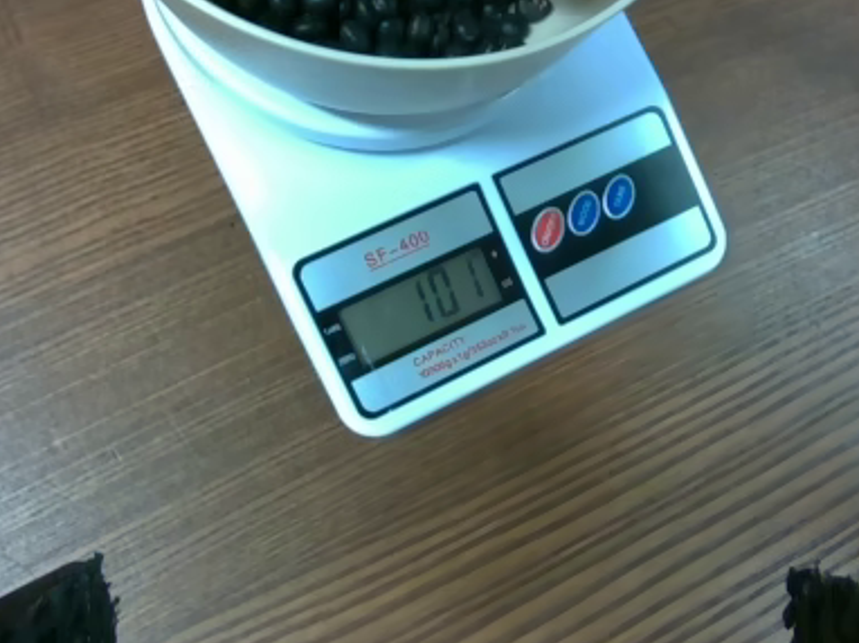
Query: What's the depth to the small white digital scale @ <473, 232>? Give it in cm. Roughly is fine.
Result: 24 centimeters
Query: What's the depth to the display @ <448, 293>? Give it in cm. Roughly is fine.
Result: 24 centimeters
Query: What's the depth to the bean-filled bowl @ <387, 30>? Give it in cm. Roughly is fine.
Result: 21 centimeters
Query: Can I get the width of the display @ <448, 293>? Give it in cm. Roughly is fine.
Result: 2 centimeters
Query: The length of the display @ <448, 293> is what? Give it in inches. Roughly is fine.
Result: 2 inches
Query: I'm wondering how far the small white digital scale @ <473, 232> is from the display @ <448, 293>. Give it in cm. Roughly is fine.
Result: 2 centimeters
